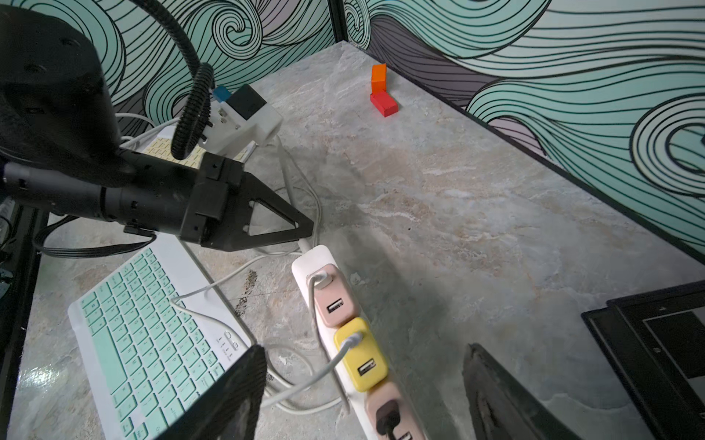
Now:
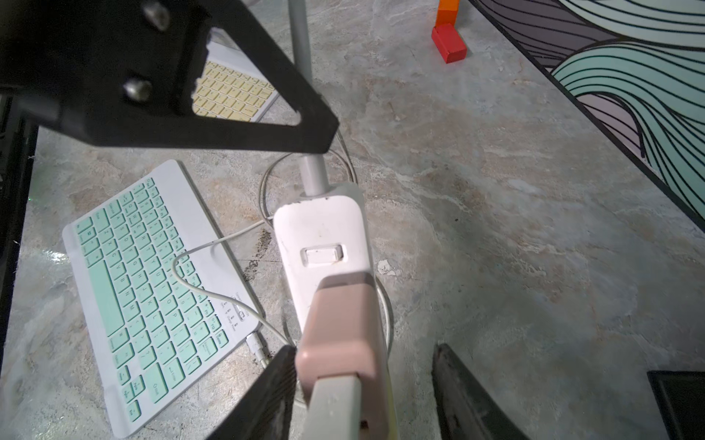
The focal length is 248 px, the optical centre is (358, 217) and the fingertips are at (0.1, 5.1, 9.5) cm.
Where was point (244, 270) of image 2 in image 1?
[235, 308]
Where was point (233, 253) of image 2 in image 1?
[225, 295]
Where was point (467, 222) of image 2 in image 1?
[418, 229]
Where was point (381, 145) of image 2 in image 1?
[342, 184]
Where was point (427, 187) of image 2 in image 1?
[383, 209]
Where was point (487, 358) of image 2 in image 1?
[451, 334]
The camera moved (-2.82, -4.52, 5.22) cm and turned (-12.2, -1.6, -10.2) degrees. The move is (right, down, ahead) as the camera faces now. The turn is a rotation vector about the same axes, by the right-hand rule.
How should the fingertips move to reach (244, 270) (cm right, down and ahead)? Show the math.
Same point in image 1: (235, 308)
Lens distortion: small, but non-square pixels can throw off triangulation
Estimated depth ≈ 27.2 cm
Right of the camera ≈ -12.6 cm
Down from the camera ≈ 5.5 cm
Offset = (right, down, depth) − fingertips = (-12.6, 5.5, 27.2) − (0.1, 5.1, 9.5) = (-12.7, 0.4, 17.7) cm
Is that point where the fingertips would close? no
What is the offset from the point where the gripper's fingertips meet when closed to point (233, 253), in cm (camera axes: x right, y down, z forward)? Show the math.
Same point in image 1: (225, 295)
Lens distortion: small, but non-square pixels can throw off triangulation
Estimated depth ≈ 28.2 cm
Right of the camera ≈ -14.3 cm
Down from the camera ≈ 3.8 cm
Offset = (right, down, depth) − fingertips = (-14.3, 3.8, 28.2) − (0.1, 5.1, 9.5) = (-14.4, -1.3, 18.7) cm
Is that point where the fingertips would close? no
